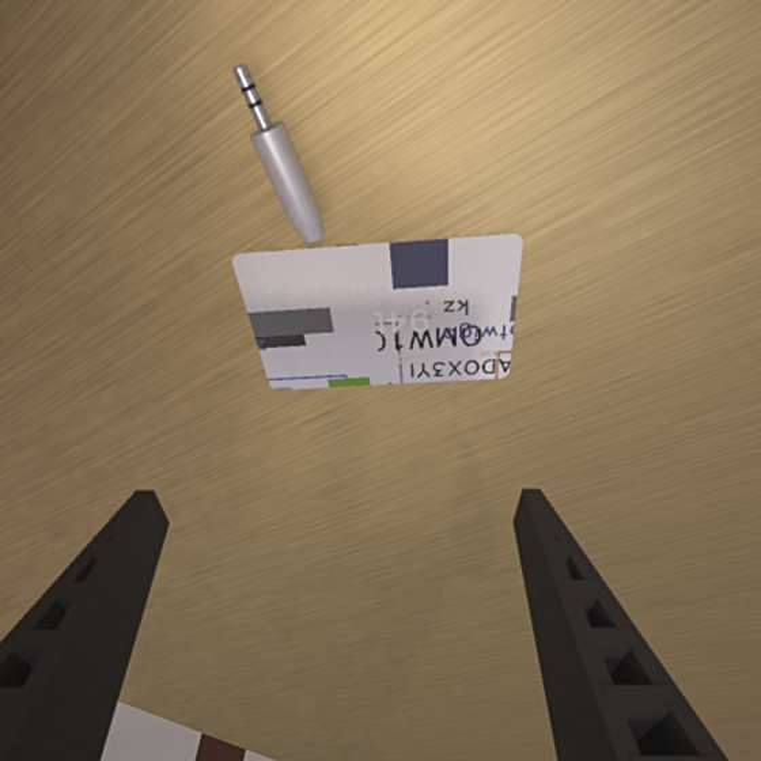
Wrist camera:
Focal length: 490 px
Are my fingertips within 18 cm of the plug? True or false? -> True
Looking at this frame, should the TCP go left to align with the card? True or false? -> False
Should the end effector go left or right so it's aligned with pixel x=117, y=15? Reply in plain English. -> Going by the photo, left.
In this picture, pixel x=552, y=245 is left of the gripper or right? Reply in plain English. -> From what I can see, right.
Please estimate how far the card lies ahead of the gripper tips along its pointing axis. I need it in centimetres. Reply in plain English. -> I'd say 6 cm.
